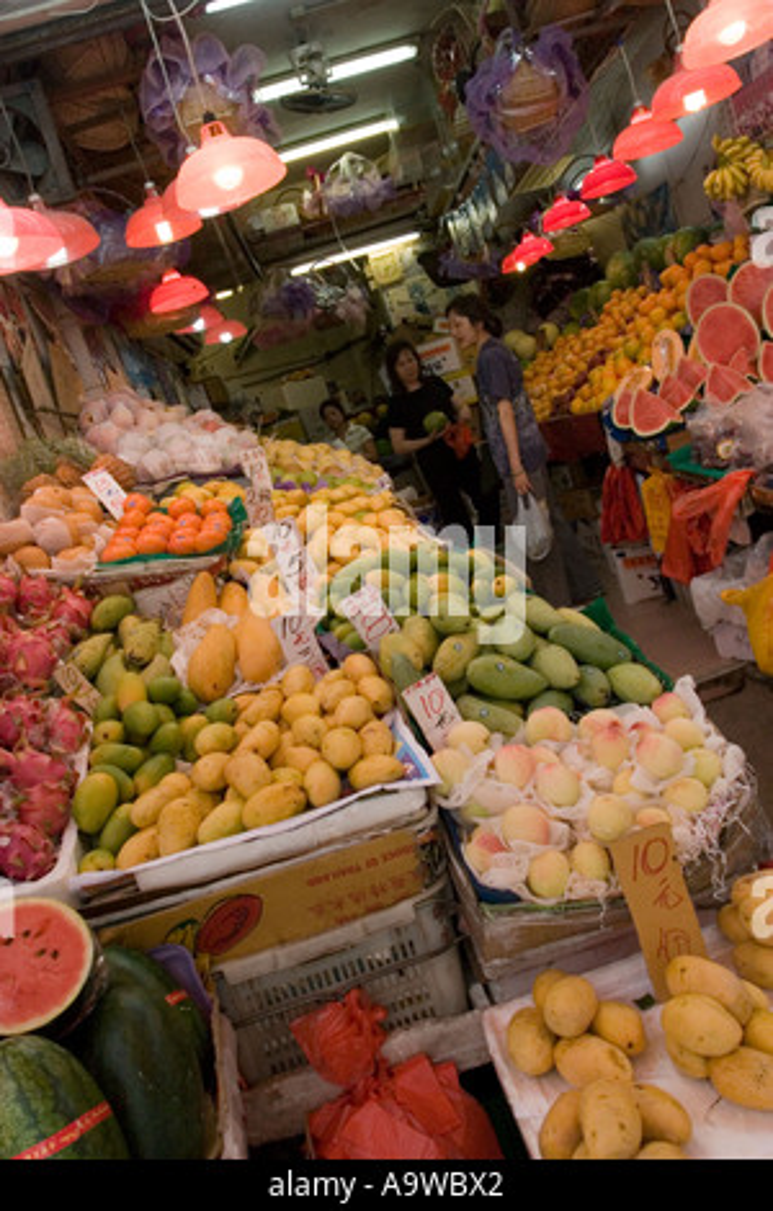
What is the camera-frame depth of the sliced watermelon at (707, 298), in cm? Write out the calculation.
Edges: (686, 311), (725, 279)
Physical span across the view ≈ 31.0 cm
Span in the image = √((725 − 686)² + (311 − 279)²) = 50 px
Focal length ≈ 840 px
Depth = focal length × physical span / span in the image = 840 × 31.0 / 50 = 520.8 cm
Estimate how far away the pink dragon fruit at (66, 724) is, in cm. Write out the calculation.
Edges: (65, 700), (65, 755)
Physical span across the view ≈ 14.7 cm
Span in the image = 755 − 700 = 55 px
Depth = focal length × physical span / span in the image = 840 × 14.7 / 55 = 224.5 cm
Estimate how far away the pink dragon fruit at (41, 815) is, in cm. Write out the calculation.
Edges: (20, 799), (69, 820)
Physical span across the view ≈ 12.4 cm
Span in the image = √((69 − 20)² + (820 − 799)²) = 53 px
Depth = focal length × physical span / span in the image = 840 × 12.4 / 53 = 196.5 cm
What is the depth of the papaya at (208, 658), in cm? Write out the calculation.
Edges: (214, 624), (209, 703)
Physical span across the view ≈ 23.0 cm
Span in the image = √((214 − 209)² + (703 − 624)²) = 79 px
Depth = focal length × physical span / span in the image = 840 × 23.0 / 79 = 244.6 cm
